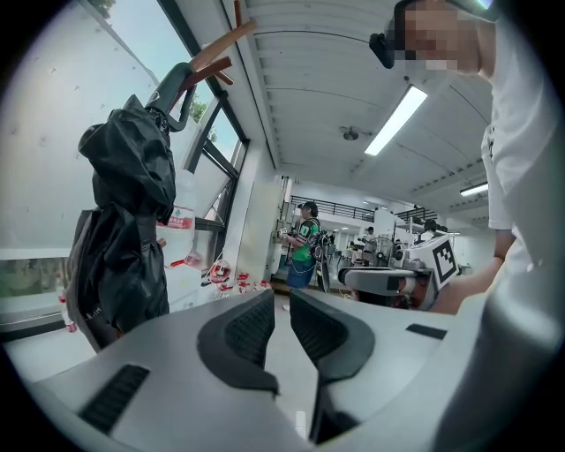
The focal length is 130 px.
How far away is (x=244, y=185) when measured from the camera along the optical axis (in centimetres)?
186.3

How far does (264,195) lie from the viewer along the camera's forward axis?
1.820 meters

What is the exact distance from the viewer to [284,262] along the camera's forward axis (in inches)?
129.27

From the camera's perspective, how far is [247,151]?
1.942 meters

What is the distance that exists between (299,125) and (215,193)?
5.400 feet

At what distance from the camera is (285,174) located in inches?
124.10

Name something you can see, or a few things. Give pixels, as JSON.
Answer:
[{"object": "peg", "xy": [220, 48]}, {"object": "umbrella", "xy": [127, 237]}]

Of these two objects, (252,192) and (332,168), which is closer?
(252,192)

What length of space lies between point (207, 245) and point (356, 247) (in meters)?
3.993

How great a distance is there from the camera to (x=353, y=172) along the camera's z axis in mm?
2787

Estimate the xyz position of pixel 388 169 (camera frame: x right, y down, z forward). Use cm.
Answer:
(223.1, -117.7, 223.6)

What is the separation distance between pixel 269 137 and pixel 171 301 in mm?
2369

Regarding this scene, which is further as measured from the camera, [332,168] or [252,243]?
[332,168]

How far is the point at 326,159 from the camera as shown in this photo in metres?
2.588

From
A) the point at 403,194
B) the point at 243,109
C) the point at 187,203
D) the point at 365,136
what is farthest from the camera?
the point at 403,194

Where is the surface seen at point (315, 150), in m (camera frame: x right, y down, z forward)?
(0.656, -1.467, 2.378)

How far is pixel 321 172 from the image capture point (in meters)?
3.134

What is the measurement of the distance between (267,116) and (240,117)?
38.0cm
